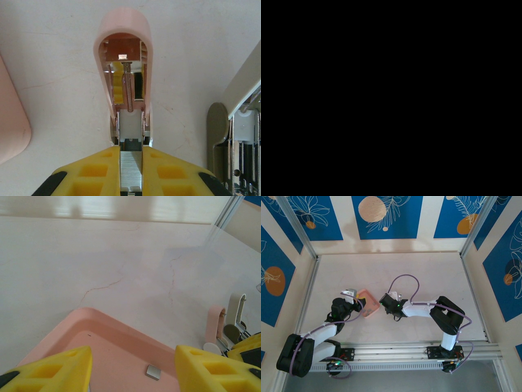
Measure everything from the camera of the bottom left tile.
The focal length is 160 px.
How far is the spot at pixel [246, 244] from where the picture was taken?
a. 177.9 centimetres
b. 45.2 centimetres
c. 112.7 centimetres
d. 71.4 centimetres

d. 71.4 centimetres

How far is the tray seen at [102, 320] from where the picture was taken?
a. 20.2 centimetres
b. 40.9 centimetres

a. 20.2 centimetres

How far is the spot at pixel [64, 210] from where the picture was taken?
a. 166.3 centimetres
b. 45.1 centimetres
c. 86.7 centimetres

b. 45.1 centimetres

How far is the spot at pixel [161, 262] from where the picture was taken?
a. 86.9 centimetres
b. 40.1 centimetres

b. 40.1 centimetres

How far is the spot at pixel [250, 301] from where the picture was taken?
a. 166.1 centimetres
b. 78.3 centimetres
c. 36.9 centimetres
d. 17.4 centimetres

c. 36.9 centimetres

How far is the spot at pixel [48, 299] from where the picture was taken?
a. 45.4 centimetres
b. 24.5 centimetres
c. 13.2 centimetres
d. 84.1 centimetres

b. 24.5 centimetres

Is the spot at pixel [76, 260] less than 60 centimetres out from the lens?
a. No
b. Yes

b. Yes

